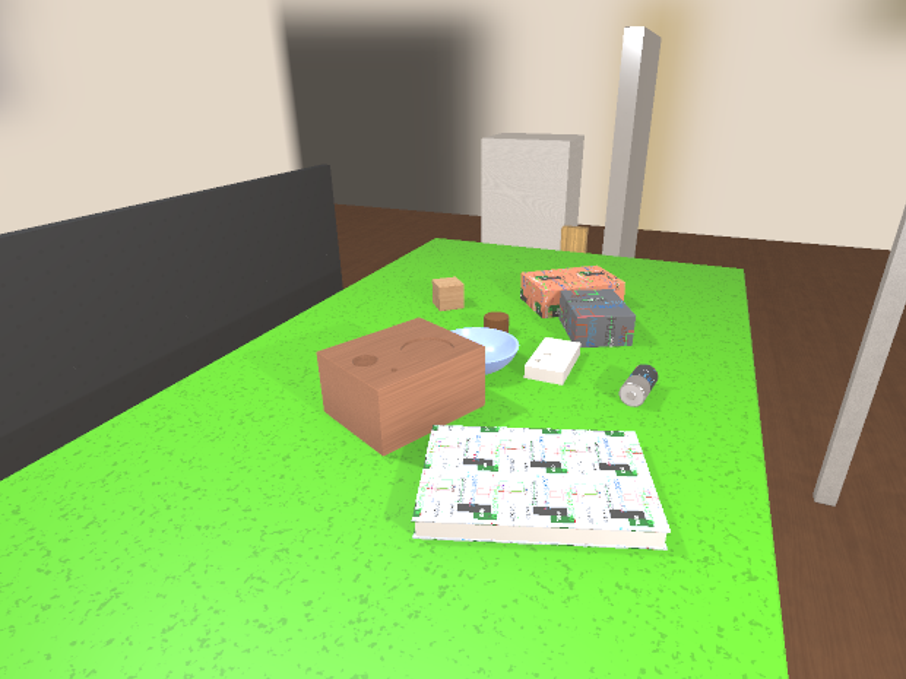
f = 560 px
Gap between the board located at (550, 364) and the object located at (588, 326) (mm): 15
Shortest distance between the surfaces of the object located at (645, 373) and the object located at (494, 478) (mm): 67
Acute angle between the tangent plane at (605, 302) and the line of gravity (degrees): 90
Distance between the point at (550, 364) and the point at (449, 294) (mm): 232
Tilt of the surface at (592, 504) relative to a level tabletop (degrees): 0
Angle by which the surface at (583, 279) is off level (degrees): 1
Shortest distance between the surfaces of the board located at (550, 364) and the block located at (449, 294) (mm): 168
